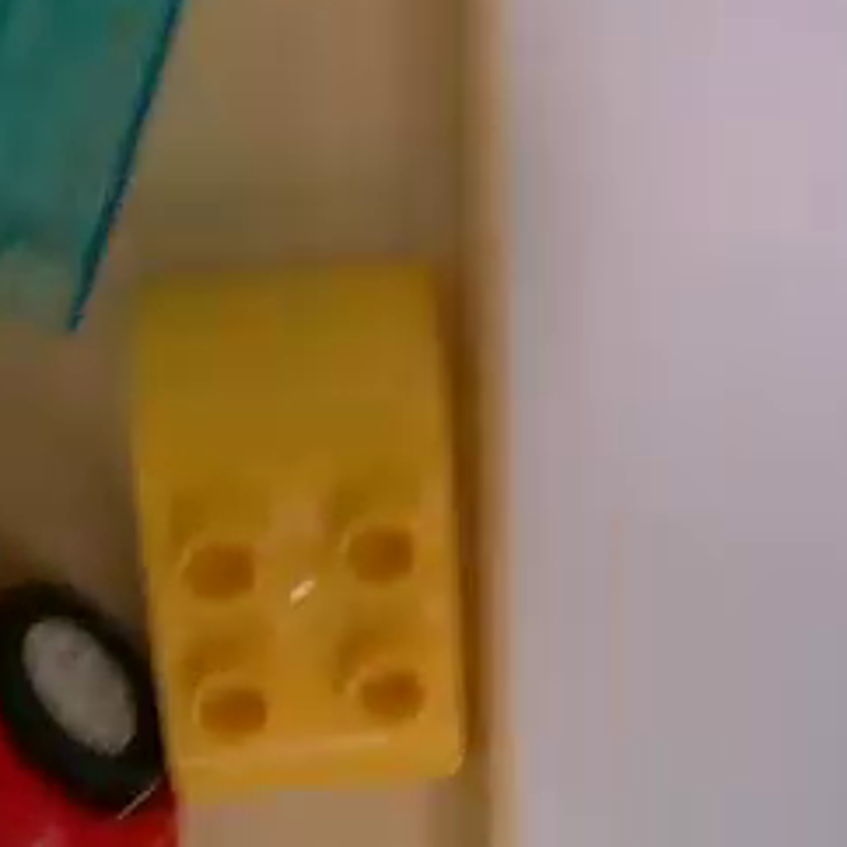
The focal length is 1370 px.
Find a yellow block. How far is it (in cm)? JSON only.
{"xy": [302, 526], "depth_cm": 14.1}
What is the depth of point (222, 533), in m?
0.140
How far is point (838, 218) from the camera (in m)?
0.162
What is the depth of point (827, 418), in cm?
16.9
